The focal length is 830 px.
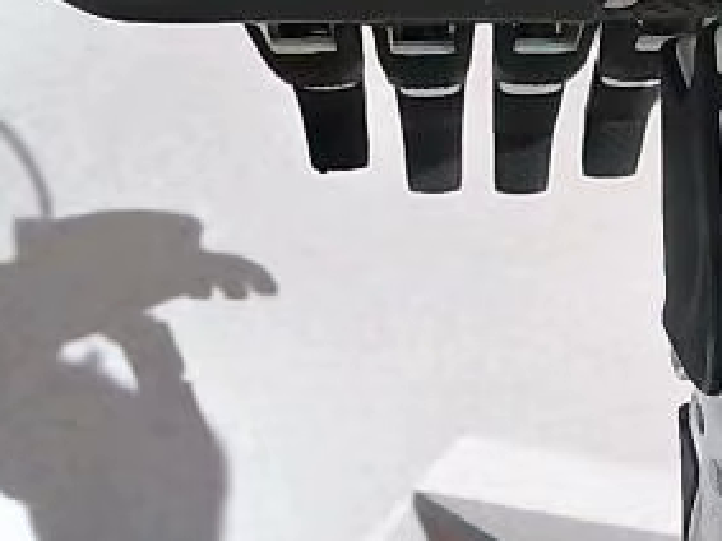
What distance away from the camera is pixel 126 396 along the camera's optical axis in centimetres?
54.4

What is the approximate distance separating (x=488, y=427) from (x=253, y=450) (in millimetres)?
178

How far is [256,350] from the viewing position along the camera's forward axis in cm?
57.8

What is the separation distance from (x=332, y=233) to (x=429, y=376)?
0.128 m

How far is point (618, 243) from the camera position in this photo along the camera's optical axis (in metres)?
0.713

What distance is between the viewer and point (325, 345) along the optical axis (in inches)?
23.53

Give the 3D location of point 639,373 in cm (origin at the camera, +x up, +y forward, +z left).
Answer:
(-8.9, 69.3, -23.8)

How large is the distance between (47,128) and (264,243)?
0.151 meters

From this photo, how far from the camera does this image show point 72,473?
526mm

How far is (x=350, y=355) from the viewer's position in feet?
1.976

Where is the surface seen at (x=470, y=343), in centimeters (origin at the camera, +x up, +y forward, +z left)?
(-5.6, 64.0, -8.5)

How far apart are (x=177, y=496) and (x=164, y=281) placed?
0.134 meters

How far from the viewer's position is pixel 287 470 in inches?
22.47

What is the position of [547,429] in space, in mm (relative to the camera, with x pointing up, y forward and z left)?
(-126, 650, -147)

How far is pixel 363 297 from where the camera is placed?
61.5 cm

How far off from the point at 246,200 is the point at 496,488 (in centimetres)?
28.0

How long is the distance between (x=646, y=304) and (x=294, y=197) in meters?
0.325

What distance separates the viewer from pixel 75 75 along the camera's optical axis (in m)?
0.570
